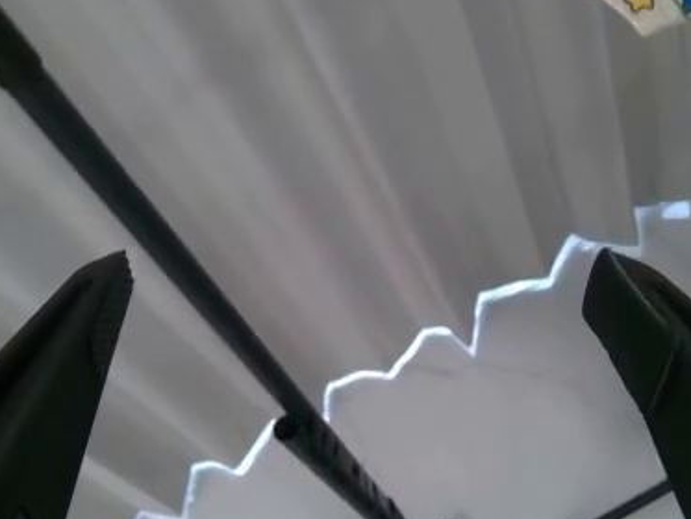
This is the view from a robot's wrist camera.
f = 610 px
| depth of the surface at (338, 112) | 0.99 m |
| the surface at (67, 19) distance from viewpoint | 0.77 m |
| the surface at (378, 367) range from camera | 1.38 m |
| the surface at (275, 462) or the surface at (495, 110) farther away | the surface at (275, 462) |
| depth to the surface at (443, 316) | 1.35 m |
